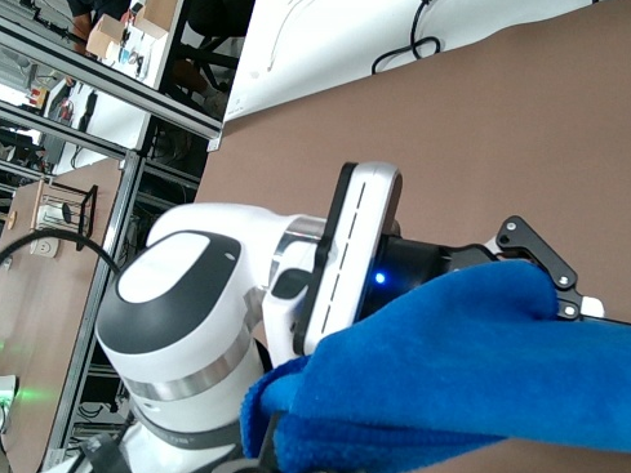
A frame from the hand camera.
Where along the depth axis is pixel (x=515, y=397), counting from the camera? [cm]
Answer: 13.9
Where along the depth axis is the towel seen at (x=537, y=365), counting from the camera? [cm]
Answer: 14.4
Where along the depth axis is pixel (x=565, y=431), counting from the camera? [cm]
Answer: 13.8
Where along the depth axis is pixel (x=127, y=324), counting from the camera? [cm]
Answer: 28.1
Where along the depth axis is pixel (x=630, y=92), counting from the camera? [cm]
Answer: 48.3
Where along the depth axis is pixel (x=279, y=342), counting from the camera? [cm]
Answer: 28.3
